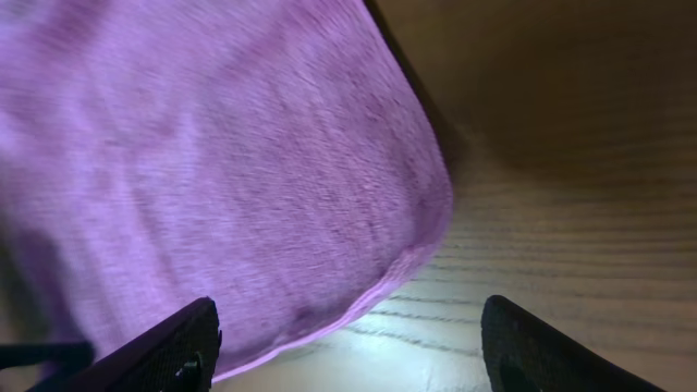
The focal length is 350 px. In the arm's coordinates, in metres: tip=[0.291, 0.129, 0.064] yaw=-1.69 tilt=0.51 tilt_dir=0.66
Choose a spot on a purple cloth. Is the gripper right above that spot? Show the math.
Purple cloth: pixel (223, 172)
Spot straight below the gripper: (403, 261)
Error right in the image: about -0.098 m
Error up in the image: about 0.040 m
Image right, in the arm's axes = (cos(yaw), sin(yaw)) = (cos(-1.69), sin(-1.69)) = (-0.119, -0.993)
Image up, in the arm's axes = (-sin(yaw), cos(yaw)) = (0.993, -0.119)
Move = error right * image right + error up * image up = -0.098 * (-0.119, -0.993) + 0.040 * (0.993, -0.119) = (0.051, 0.093) m
New position = tip + move = (0.291, 0.129) + (0.051, 0.093) = (0.342, 0.222) m
Distance to move = sqrt(0.051^2 + 0.093^2) = 0.106 m
Lined up (within 0.02 m)? 0.106 >= 0.02, so no
